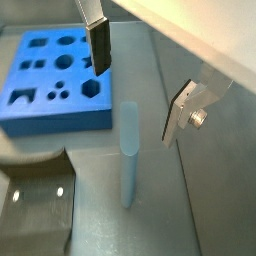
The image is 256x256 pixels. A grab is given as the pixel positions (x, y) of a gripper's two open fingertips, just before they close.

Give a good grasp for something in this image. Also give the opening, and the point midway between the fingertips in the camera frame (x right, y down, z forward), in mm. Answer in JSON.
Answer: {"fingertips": [[111, 145], [145, 146]], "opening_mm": 41, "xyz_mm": [4, 16, 190]}

